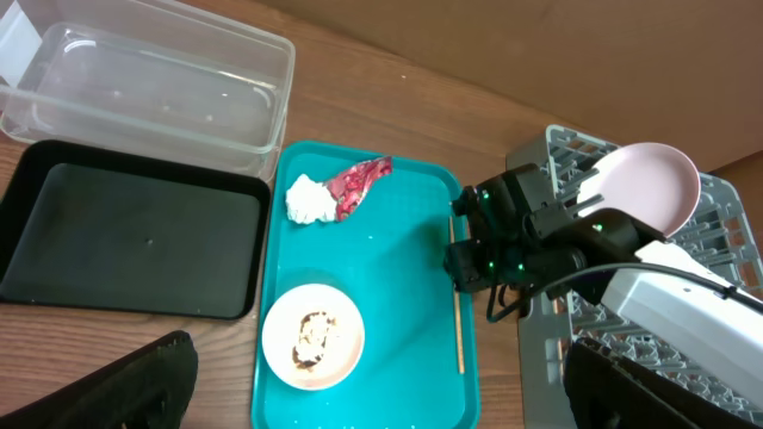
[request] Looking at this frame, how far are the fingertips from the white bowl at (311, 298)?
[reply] 40.3 cm
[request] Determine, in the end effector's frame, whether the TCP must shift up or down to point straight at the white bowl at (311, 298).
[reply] down
